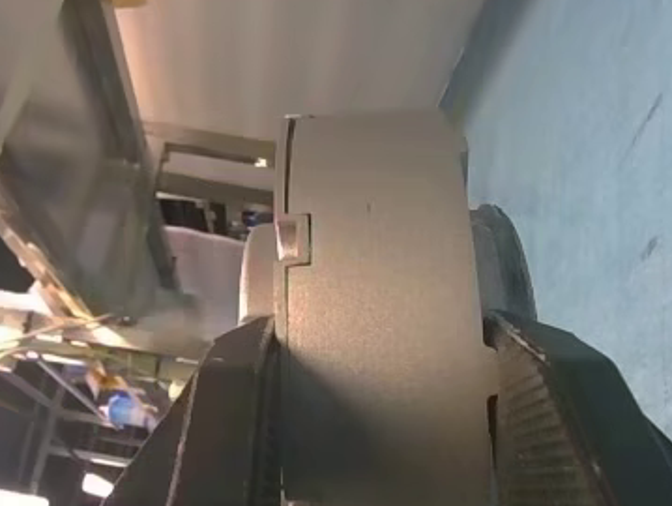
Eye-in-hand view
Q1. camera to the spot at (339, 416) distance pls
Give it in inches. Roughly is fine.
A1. Looks like 3 in.

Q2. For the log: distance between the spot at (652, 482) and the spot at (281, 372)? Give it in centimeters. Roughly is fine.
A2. I get 4 cm.

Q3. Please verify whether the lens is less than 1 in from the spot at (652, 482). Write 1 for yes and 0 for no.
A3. 0

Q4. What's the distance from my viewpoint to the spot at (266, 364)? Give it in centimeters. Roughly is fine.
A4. It's about 8 cm away.

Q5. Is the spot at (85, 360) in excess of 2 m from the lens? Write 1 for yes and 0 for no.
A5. 0

